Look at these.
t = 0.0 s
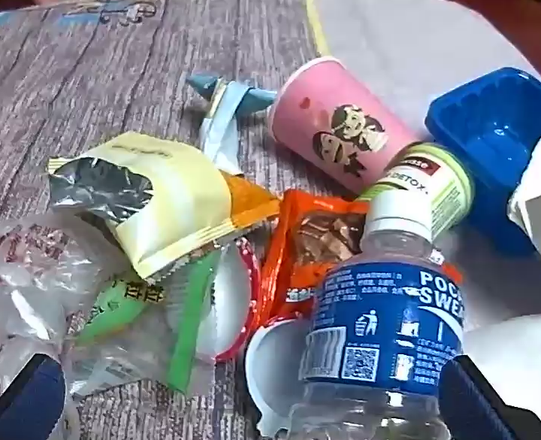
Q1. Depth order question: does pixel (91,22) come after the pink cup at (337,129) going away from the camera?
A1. yes

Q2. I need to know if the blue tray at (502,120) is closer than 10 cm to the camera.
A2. no

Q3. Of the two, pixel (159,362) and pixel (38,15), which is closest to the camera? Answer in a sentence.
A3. Pretty sure it's pixel (159,362).

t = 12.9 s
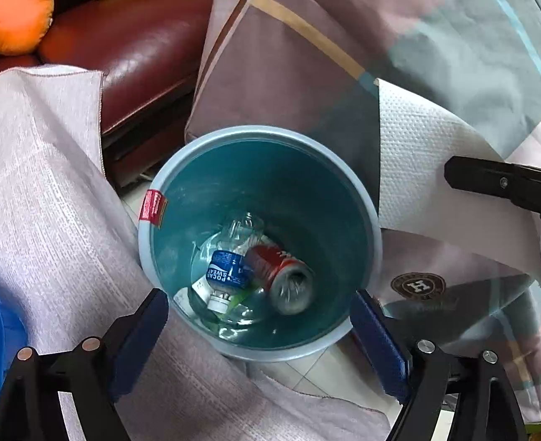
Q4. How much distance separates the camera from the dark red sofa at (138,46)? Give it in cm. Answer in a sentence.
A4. The camera is 32.2 cm from the dark red sofa at (138,46).

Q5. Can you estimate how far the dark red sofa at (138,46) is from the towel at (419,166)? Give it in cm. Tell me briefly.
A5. Approximately 45.0 cm.

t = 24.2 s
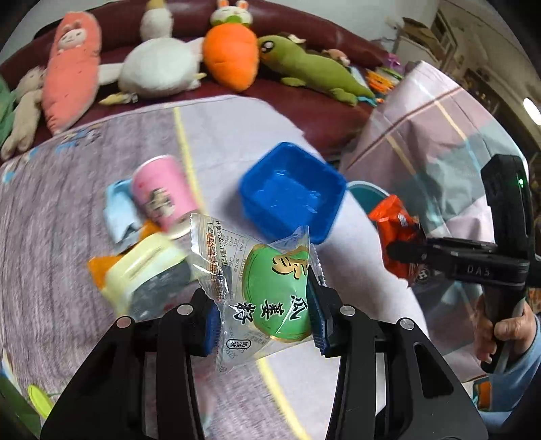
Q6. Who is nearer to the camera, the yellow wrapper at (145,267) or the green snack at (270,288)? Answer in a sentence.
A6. The green snack sits closer.

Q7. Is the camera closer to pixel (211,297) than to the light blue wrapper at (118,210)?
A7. yes

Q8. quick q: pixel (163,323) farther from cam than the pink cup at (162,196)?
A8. no

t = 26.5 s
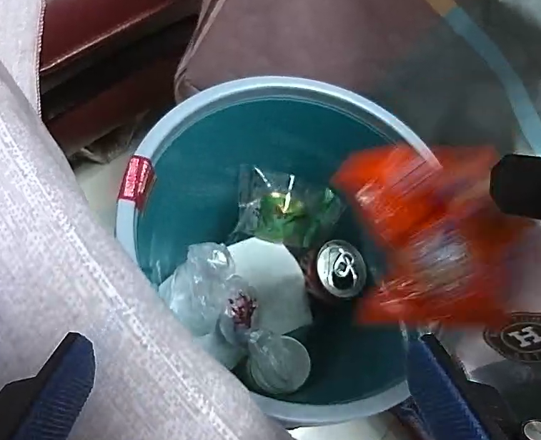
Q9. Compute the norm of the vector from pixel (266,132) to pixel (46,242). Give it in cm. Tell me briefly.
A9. roughly 21.6 cm

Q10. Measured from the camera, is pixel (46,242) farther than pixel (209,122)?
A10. no

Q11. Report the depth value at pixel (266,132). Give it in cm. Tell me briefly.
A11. About 33.8 cm from the camera.

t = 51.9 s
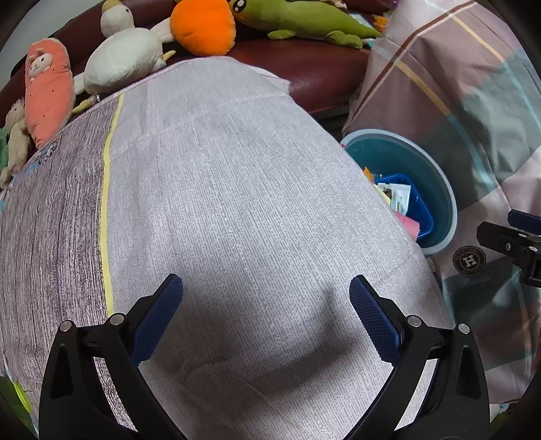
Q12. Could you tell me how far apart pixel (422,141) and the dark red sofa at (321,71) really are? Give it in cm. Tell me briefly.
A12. Just about 34.0 cm.

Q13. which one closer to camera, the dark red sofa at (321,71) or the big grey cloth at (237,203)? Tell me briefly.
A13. the big grey cloth

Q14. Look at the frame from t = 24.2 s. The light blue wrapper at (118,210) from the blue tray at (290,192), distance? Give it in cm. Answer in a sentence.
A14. I get 24.4 cm.

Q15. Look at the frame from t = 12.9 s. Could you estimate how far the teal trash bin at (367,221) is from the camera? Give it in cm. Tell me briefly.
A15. Depth: 25.8 cm.

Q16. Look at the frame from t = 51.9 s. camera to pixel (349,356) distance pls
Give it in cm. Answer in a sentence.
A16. Its depth is about 11.2 cm.

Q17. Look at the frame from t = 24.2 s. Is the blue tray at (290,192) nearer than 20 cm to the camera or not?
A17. no

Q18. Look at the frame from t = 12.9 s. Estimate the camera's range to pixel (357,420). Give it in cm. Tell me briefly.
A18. About 20.1 cm.

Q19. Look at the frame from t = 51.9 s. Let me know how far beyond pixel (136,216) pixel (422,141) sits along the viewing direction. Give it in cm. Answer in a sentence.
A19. It's 12.2 cm farther away.

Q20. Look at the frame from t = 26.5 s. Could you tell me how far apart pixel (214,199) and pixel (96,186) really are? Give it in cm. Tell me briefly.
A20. About 36.3 cm apart.

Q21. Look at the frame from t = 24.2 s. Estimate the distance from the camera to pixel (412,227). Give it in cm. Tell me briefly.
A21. Approximately 16.2 cm.

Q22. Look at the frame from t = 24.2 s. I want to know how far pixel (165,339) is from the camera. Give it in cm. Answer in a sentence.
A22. That's 5.6 cm.

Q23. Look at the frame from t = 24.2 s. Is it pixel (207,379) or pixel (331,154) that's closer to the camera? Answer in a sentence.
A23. Pixel (207,379) is the nearer one.

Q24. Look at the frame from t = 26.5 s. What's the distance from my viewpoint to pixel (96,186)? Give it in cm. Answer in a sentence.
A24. It's 65.8 cm away.

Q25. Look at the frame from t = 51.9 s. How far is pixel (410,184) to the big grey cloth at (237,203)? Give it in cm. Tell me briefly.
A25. Approximately 34.8 cm.

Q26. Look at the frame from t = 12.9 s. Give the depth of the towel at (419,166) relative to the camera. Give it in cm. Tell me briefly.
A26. 13.1 cm or so.

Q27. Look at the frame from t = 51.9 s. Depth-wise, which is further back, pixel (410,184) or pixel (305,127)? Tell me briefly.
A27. Pixel (410,184).

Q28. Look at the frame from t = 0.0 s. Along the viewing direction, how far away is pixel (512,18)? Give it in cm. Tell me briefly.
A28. 72.4 cm, roughly.

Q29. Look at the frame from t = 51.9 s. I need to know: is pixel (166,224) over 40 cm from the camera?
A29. no

